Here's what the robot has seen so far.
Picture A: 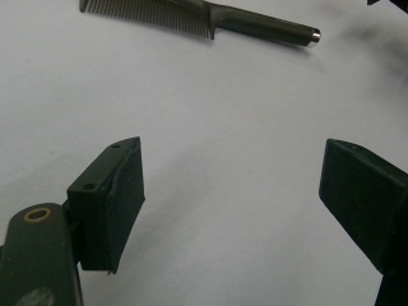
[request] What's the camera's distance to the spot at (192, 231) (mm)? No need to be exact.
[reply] Approximately 147 mm.
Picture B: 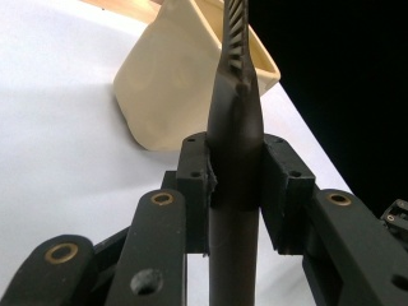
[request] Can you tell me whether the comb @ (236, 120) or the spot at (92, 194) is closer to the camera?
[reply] The comb @ (236, 120).
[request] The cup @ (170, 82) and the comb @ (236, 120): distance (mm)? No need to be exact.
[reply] Approximately 116 mm.
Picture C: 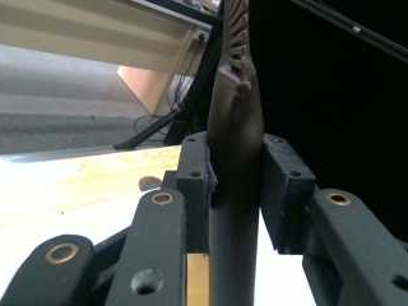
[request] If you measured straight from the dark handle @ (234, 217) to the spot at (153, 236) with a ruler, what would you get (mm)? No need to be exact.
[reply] Approximately 44 mm.
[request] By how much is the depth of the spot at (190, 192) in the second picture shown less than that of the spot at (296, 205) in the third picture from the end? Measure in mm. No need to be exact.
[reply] 102 mm.
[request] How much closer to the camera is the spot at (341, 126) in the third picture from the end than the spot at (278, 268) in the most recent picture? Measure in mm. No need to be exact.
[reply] 152 mm.
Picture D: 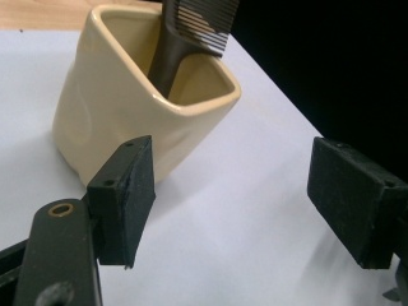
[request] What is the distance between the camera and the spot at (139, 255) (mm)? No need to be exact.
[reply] Approximately 203 mm.
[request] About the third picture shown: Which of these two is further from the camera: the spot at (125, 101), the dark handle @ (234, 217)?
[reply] The spot at (125, 101).
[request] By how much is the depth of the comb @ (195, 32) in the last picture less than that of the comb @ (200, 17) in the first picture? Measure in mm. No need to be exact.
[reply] 55 mm.
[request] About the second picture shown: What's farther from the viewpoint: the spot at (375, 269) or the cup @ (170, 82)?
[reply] The cup @ (170, 82).
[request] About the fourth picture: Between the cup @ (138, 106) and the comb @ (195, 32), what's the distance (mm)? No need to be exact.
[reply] Approximately 80 mm.
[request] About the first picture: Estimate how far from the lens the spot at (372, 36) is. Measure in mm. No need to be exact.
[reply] Approximately 372 mm.
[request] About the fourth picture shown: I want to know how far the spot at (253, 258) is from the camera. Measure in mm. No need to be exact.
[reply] Approximately 261 mm.
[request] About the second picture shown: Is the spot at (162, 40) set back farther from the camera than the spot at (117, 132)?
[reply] No.
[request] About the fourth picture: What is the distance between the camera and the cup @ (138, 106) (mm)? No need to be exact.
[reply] Approximately 142 mm.
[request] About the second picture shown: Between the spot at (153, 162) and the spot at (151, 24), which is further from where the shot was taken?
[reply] The spot at (153, 162).
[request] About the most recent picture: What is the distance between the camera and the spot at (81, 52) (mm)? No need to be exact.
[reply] Approximately 154 mm.
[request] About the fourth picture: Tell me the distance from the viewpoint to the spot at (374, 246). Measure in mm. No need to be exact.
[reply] Approximately 76 mm.
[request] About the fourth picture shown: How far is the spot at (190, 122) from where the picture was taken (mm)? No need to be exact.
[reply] Approximately 150 mm.
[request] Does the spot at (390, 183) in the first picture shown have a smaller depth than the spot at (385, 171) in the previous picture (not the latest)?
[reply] Yes.
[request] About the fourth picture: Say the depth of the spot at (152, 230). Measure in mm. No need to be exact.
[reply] Approximately 220 mm.
